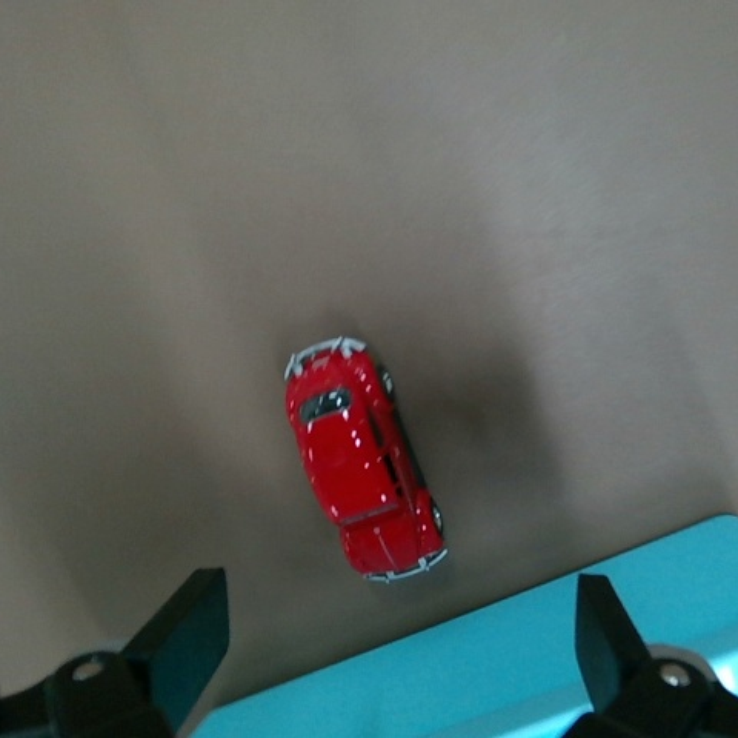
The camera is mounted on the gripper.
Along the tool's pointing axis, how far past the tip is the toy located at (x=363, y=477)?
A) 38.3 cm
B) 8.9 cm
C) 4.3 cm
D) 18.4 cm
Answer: B
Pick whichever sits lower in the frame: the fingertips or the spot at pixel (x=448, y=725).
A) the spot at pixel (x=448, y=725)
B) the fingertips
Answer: A
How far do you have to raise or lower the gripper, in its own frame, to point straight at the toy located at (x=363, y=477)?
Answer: 0.5 cm up
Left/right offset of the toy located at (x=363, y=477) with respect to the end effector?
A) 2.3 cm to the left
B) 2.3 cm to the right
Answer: A
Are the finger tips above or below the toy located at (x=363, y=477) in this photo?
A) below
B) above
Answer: A
